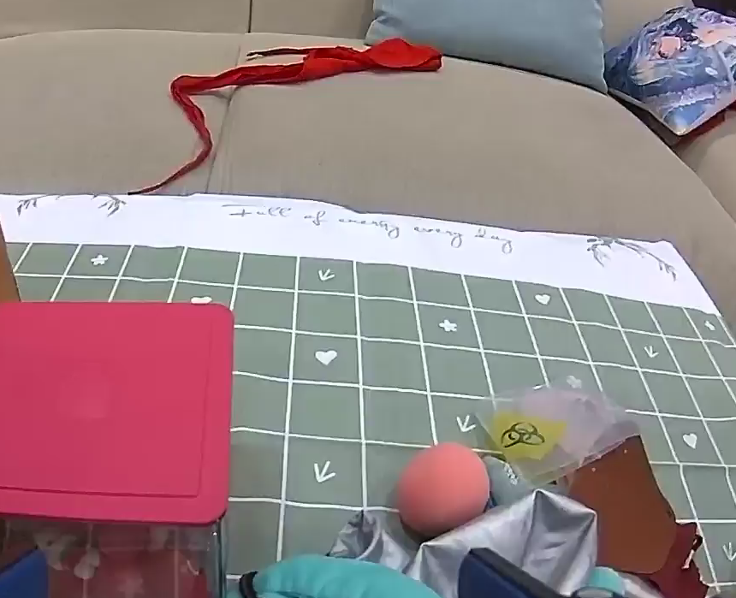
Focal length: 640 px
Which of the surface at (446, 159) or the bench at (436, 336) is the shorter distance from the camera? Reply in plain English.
For the surface at (446, 159) versus the bench at (436, 336), closer to the camera is the bench at (436, 336).
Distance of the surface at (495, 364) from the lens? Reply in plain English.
The photo places the surface at (495, 364) at a depth of 45.9 centimeters.
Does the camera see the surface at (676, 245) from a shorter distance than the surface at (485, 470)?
no
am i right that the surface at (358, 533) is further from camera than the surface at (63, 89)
no
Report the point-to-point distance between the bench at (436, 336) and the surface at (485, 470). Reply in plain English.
From the bench at (436, 336) to the surface at (485, 470) it is 15.7 centimeters.
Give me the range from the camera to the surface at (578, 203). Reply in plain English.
In this image, the depth of the surface at (578, 203) is roughly 70.3 centimeters.
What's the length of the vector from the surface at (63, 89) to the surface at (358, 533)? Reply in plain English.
The surface at (63, 89) and the surface at (358, 533) are 75.3 centimeters apart.
